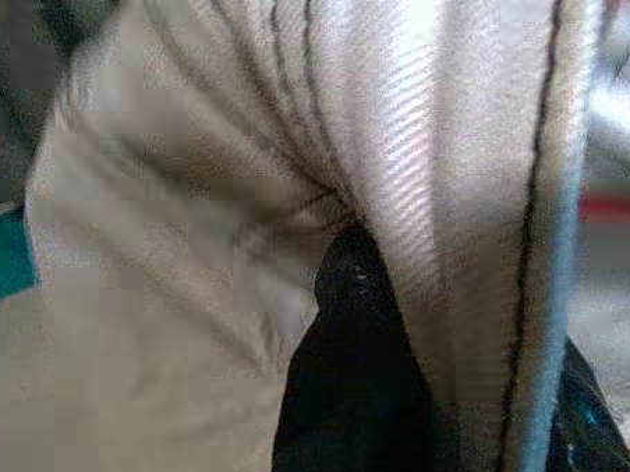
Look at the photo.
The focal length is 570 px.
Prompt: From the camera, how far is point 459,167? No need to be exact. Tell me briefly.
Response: Maybe 56 millimetres.

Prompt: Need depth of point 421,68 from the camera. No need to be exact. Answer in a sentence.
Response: I'd estimate 58 millimetres.

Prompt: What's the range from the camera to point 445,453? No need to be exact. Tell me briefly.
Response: Depth: 62 millimetres.

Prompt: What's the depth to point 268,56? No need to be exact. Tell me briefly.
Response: Roughly 77 millimetres.

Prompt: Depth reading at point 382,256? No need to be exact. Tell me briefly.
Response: 64 millimetres from the camera.

